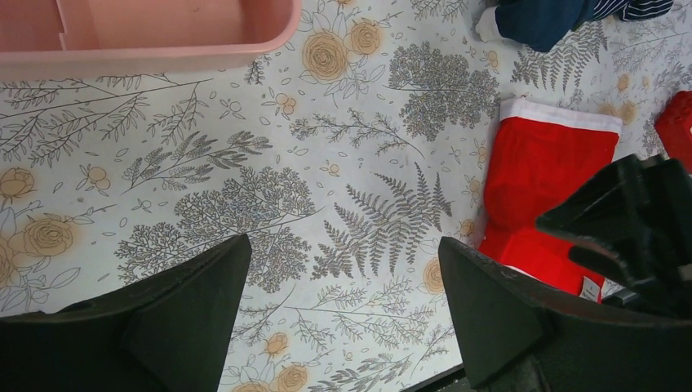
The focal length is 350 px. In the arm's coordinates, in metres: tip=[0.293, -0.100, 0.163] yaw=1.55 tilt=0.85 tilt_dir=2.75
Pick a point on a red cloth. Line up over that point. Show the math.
Red cloth: at (553, 146)
Spot straight below the gripper: (275, 205)
Gap right in the image ~ 0.305 m
Gap up in the image ~ 0.055 m
Image right, in the arm's axes = (cos(yaw), sin(yaw)) = (cos(1.55), sin(1.55)) = (0.021, 1.000)
Image up, in the arm's axes = (-sin(yaw), cos(yaw)) = (-1.000, 0.021)
Move = gap right * image right + gap up * image up = 0.305 * (0.021, 1.000) + 0.055 * (-1.000, 0.021) = (-0.049, 0.306) m
Target = tip + move = (0.293, -0.100) + (-0.049, 0.306) = (0.244, 0.206) m
Length of the move = sqrt((-0.049)**2 + 0.306**2) = 0.310 m
Lined up to begin with (within 0.02 m)? 0.310 >= 0.02, so no
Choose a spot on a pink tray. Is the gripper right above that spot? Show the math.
Pink tray: at (68, 38)
Spot straight below the gripper: (275, 205)
Gap right in the image ~ -0.114 m
Gap up in the image ~ 0.095 m
Image right, in the arm's axes = (cos(yaw), sin(yaw)) = (cos(1.55), sin(1.55)) = (0.021, 1.000)
Image up, in the arm's axes = (-sin(yaw), cos(yaw)) = (-1.000, 0.021)
Move = gap right * image right + gap up * image up = -0.114 * (0.021, 1.000) + 0.095 * (-1.000, 0.021) = (-0.097, -0.112) m
Target = tip + move = (0.293, -0.100) + (-0.097, -0.112) = (0.196, -0.212) m
Length of the move = sqrt((-0.097)**2 + (-0.112)**2) = 0.148 m
Lined up (within 0.02 m)? 0.148 >= 0.02, so no
